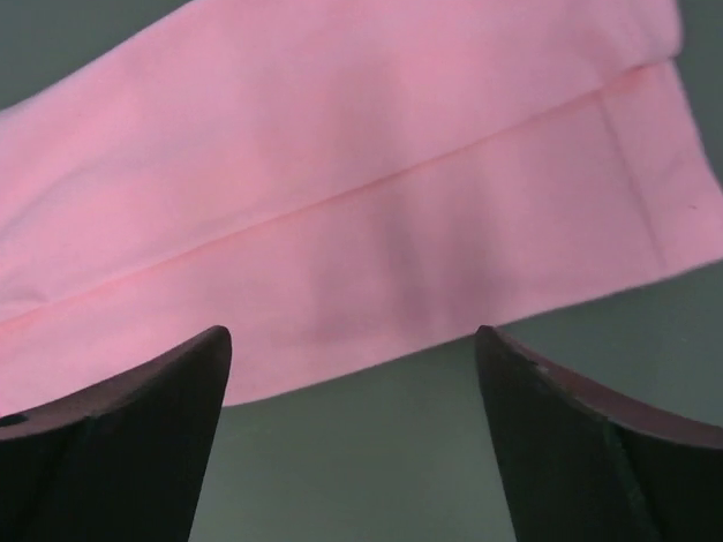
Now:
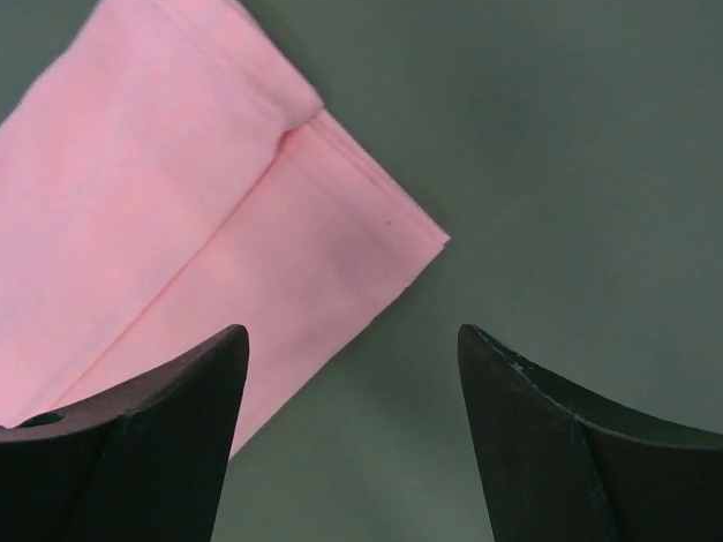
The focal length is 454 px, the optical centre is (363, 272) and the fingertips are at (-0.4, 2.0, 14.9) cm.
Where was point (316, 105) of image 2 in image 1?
[676, 51]
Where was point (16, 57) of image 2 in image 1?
out of view
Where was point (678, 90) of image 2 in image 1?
out of view
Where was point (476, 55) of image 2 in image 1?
out of view
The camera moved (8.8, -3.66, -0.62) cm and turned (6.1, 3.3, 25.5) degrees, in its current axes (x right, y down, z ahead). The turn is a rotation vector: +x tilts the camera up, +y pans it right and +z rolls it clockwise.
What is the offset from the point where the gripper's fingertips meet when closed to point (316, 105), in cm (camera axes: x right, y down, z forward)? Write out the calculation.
Match in image 1: (676, 51)
Lens distortion: small
Corrected for the turn = (676, 51) rotated by (-6.1, -3.3, -25.5) degrees = (520, 16)
Disparity in x = 520 - 316 = 204 px
Pixels from centre = 520 - 363 = 157 px
Depth = (focal length * move right - pixels from centre * move ahead) / disparity = (454 * 8.8 - 157 * (-0.62)) / 204 = (3995.2 - (-97.34)) / 204 = 4092.54 / 204 = 20.1 cm
Right of the camera = (x - centre x) * depth / focal length = (316 - 363) * 20.1 / 454 = -2.1 cm
Down from the camera = (y - centre y) * depth / focal length = (105 - 272) * 20.1 / 454 = -7.4 cm
Offset = (right, down, depth) - fingertips = (-2.1, -7.4, 20.1) - (-0.4, 2.0, 14.9) = (-1.7, -9.4, 5.2) cm
Between the fingers? no
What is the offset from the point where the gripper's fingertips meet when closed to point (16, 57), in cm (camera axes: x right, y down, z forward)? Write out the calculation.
Match in image 1: out of view, so can't triangulate
Depth by eye: about 22.2 cm
Right of the camera: about -17.2 cm
Down from the camera: about -10.7 cm
Offset = (right, down, depth) - fingertips = (-17.2, -10.7, 22.2) - (-0.4, 2.0, 14.9) = (-16.8, -12.7, 7.3) cm
Between the fingers? no
